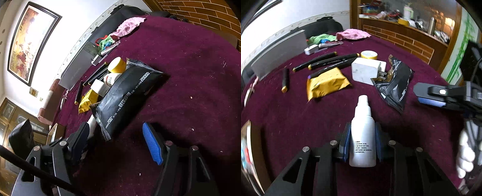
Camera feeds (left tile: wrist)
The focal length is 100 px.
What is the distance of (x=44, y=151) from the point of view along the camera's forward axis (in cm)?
5.3

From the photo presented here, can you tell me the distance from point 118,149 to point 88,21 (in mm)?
1752

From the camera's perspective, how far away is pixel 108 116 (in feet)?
0.469

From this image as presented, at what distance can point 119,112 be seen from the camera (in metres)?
0.138

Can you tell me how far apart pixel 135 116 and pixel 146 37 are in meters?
0.225

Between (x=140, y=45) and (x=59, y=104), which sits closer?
(x=140, y=45)

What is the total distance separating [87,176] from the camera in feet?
0.463

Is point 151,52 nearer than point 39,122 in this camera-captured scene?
Yes

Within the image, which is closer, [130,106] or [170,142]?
[170,142]

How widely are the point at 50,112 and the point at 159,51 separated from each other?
1.692m

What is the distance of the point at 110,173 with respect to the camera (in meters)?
0.117

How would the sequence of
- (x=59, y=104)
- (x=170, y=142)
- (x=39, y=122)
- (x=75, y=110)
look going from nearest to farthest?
(x=170, y=142)
(x=75, y=110)
(x=59, y=104)
(x=39, y=122)

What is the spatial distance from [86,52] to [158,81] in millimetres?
402

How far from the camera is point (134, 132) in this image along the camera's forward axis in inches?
5.17

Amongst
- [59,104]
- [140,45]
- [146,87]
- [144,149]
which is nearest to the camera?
[144,149]

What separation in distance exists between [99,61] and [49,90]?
1664mm

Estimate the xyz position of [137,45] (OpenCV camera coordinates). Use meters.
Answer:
(0.049, -0.150, 0.247)

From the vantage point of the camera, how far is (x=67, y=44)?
1.367 m

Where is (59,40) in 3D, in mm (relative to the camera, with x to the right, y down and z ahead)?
(-1066, -1028, 1272)

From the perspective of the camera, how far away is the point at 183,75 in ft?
0.373

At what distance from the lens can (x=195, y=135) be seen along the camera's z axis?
0.074 metres

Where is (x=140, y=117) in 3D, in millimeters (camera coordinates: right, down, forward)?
(28, 28, 137)

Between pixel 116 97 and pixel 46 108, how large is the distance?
1.649 m
